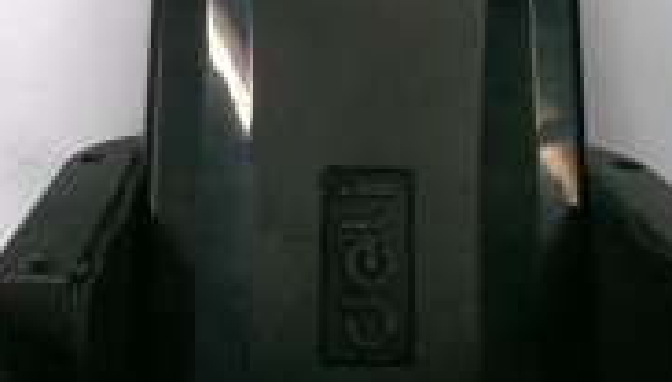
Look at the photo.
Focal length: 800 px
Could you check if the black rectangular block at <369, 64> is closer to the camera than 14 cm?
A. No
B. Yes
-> B. Yes
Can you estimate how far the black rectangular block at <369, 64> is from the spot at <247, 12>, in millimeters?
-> 13 mm.
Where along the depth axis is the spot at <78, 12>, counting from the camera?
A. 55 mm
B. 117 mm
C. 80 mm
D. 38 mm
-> B. 117 mm
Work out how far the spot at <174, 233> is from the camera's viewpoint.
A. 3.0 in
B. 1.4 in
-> A. 3.0 in
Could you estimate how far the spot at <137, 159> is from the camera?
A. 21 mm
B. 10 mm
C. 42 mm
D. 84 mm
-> D. 84 mm
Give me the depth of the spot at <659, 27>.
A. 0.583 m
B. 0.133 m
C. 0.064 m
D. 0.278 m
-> B. 0.133 m
